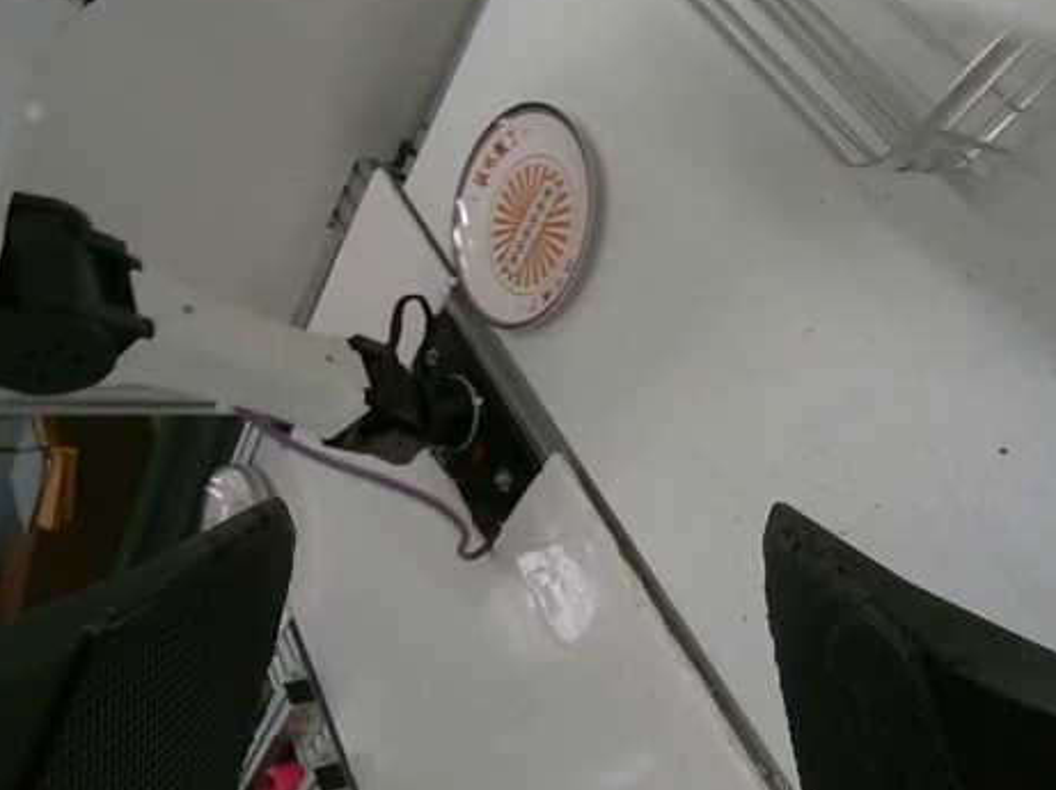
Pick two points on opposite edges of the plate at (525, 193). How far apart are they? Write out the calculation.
Real size ≈ 17.8 cm
Edges: (523, 106), (523, 326)
Apparent size = 326 − 106 = 220 px
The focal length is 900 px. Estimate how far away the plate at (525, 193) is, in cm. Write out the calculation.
Depth = focal length × real size / apparent size = 900 × 17.8 / 220 = 72.8 cm
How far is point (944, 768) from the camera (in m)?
0.078
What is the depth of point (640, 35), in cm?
64.4
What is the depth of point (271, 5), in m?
0.782
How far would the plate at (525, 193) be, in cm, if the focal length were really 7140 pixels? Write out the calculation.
Depth = focal length × real size / apparent size = 7140 × 17.8 / 220 = 577.7 cm
